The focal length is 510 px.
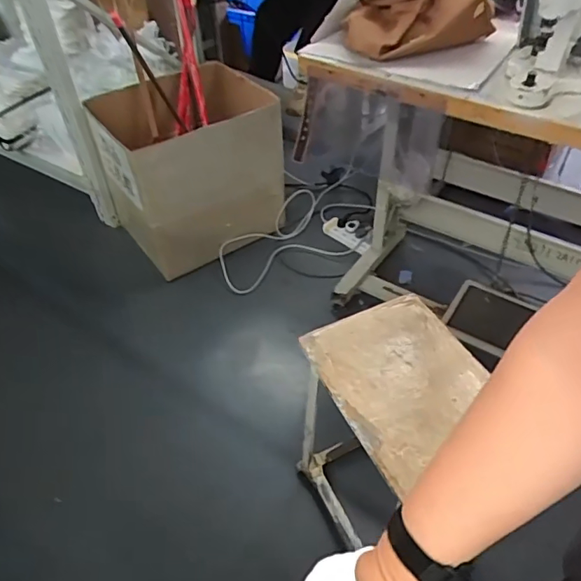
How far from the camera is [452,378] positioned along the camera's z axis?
2.749 feet

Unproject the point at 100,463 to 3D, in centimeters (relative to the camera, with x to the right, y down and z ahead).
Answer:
(-47.3, 43.1, 126.1)

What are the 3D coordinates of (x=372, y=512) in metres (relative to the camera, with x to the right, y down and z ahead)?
(0.179, 0.483, 1.107)

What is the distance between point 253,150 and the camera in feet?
5.085

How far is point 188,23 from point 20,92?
0.749 meters

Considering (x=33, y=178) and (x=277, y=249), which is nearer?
(x=277, y=249)

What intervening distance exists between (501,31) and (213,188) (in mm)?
855

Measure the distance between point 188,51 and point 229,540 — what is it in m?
1.359

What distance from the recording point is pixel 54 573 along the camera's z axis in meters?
1.049

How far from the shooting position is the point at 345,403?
31.96 inches

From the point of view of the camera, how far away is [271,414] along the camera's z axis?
4.463ft

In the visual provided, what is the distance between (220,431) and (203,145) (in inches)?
30.71

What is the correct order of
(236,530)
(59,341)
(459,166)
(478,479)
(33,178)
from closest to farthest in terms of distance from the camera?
(478,479) → (236,530) → (59,341) → (459,166) → (33,178)

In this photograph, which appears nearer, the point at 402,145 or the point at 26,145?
the point at 402,145

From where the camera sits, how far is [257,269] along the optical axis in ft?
5.503

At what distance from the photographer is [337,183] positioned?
1897 millimetres

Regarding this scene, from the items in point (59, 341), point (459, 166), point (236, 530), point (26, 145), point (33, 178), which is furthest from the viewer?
point (33, 178)

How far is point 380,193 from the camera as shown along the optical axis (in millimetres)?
1455

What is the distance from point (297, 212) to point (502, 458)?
154.1 cm

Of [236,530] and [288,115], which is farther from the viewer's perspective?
[288,115]

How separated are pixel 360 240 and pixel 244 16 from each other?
3.641 ft

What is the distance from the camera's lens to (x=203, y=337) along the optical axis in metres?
1.477

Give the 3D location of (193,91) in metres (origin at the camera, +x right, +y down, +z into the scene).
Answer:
(-0.313, -0.644, 1.648)
